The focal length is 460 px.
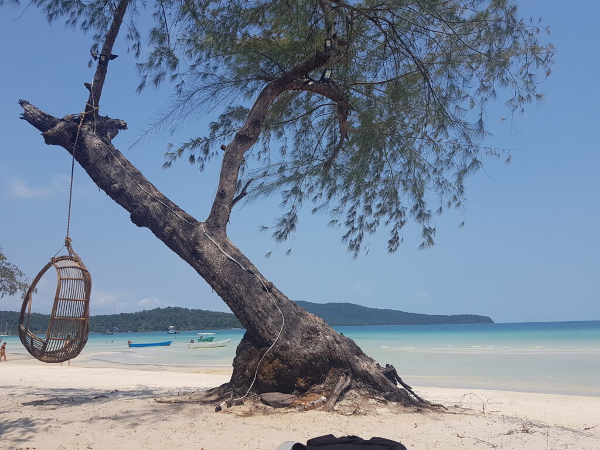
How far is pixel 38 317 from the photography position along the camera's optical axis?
121ft

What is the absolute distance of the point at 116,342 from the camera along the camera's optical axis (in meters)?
43.7

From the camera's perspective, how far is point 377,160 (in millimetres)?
6578

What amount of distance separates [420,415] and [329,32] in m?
4.01

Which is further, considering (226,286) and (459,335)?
(459,335)

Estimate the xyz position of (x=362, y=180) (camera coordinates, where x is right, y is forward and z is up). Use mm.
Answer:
(910, 6711, 648)

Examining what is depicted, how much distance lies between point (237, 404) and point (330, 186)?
3.54 meters

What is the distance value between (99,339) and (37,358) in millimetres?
56236

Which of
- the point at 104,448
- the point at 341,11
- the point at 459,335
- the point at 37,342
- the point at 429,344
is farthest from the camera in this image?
the point at 459,335

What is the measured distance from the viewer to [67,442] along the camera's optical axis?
134 inches

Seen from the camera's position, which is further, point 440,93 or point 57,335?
point 440,93

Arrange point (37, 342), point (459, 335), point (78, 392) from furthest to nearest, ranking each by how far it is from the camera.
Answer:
point (459, 335) > point (78, 392) > point (37, 342)

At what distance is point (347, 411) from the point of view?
4.27m

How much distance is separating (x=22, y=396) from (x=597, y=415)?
710 cm

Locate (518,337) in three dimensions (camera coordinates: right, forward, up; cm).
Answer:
(1854, 3947, -953)

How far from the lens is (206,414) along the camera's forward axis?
13.9 ft

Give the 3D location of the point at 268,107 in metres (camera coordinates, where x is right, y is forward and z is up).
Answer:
(-0.38, 5.54, 1.40)

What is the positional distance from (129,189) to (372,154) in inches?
130

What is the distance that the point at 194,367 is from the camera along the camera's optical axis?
17172 mm

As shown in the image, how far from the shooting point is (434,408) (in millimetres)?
4750

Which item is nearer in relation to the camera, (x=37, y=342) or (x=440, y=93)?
(x=37, y=342)

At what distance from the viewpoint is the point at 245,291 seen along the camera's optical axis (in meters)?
4.82

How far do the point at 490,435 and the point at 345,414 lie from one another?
1203mm
